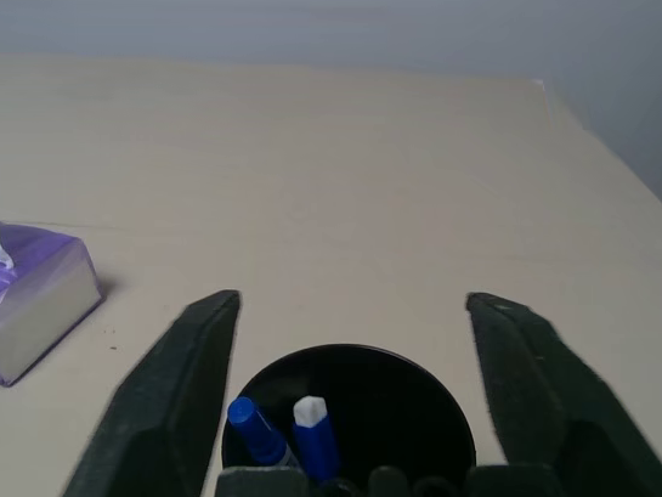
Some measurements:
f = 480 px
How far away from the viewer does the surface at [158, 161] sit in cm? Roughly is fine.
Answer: 59 centimetres.
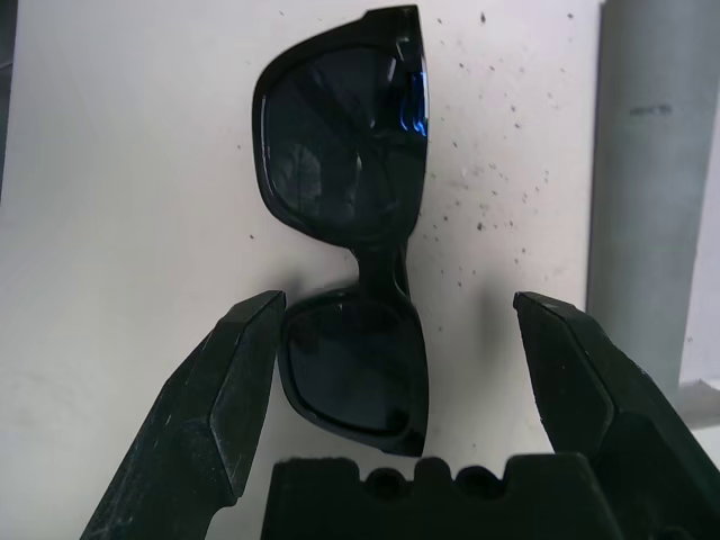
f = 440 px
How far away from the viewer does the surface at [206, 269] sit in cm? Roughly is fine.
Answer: 15 centimetres.
